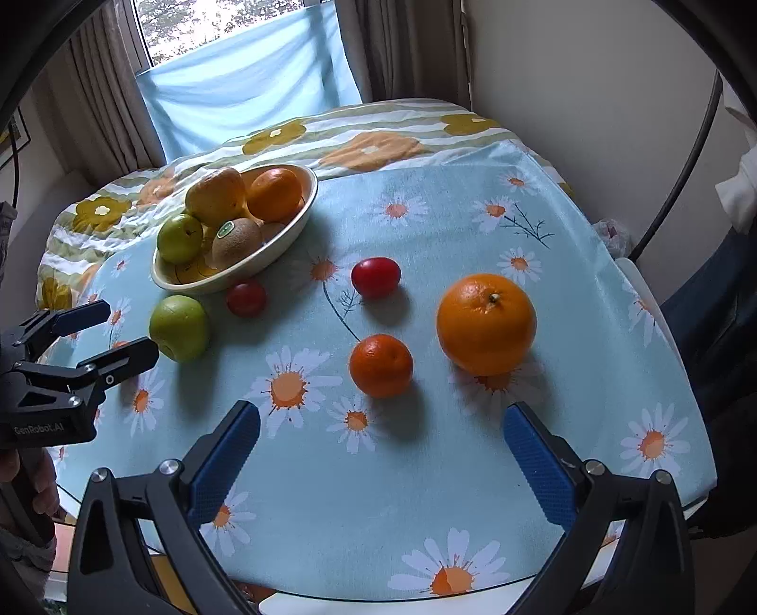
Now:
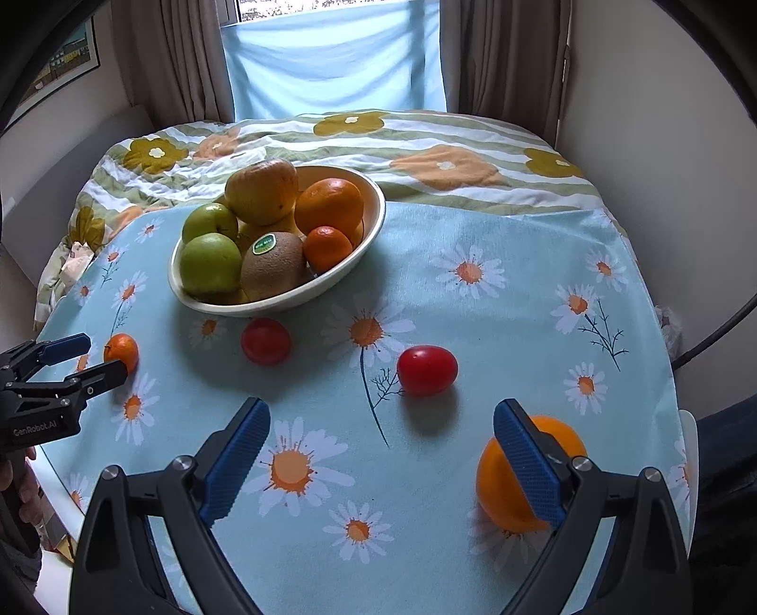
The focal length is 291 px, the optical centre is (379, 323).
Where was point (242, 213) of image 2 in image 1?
[204, 218]
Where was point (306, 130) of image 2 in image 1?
[236, 153]
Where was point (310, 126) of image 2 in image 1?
[239, 148]
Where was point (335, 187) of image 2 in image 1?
[275, 175]
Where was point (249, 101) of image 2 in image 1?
[176, 140]
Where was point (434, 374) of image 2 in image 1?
[382, 276]
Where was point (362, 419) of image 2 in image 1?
[335, 330]
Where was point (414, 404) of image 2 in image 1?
[375, 306]
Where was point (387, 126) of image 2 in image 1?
[309, 129]
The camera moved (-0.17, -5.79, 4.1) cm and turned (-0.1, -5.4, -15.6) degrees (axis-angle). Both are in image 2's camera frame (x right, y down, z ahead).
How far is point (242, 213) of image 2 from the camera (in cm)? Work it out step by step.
In image 1: (204, 218)
Lens distortion: too large to triangulate
Depth ≈ 22.9 cm
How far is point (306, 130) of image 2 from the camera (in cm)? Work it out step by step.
In image 1: (236, 153)
Lens distortion: too large to triangulate
Depth ≈ 85.5 cm
